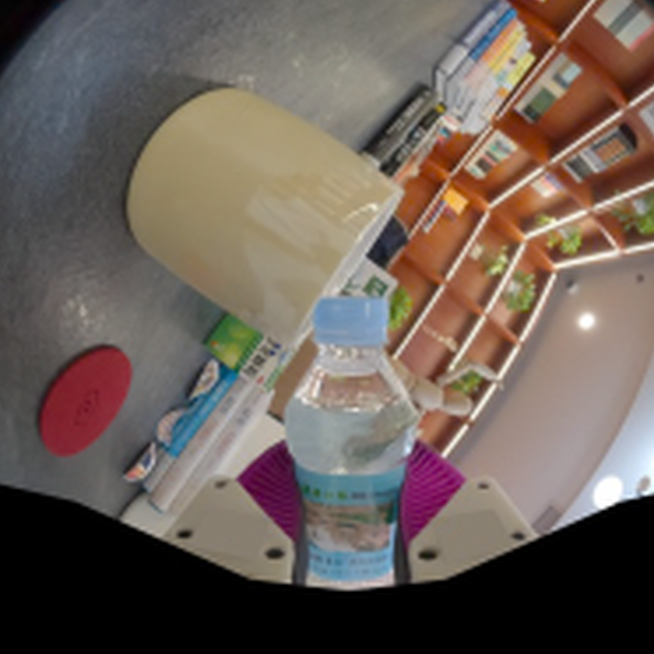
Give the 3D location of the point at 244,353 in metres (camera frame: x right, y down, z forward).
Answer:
(-0.080, 0.026, 0.288)

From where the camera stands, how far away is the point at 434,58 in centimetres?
25.2

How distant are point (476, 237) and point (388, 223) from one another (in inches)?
62.06

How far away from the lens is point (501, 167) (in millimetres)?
1840

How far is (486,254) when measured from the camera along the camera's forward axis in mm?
2269

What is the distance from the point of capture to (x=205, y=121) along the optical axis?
0.08 meters

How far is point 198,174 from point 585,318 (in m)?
2.62

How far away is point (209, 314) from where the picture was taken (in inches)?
10.11

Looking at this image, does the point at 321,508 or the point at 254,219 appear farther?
the point at 321,508

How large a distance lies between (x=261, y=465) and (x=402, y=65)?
34.0 cm

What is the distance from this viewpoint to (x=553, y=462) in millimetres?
1381

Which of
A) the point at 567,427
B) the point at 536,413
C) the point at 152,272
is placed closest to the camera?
the point at 152,272

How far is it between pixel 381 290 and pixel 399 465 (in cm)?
32.2

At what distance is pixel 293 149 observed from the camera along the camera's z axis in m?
0.08

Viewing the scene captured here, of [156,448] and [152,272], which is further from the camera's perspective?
[156,448]

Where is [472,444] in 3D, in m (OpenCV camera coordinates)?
(1.201, 1.009, 2.236)

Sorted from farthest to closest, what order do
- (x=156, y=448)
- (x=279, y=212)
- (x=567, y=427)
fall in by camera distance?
(x=567, y=427) > (x=156, y=448) > (x=279, y=212)

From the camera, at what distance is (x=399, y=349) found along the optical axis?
2310 mm

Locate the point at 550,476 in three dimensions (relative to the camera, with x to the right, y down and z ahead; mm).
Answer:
(1350, 961, 1338)

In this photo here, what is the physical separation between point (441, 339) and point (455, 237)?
2.849 feet

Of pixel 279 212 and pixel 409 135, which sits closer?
pixel 279 212

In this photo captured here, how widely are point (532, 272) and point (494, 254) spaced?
0.46 metres

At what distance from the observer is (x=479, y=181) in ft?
7.05
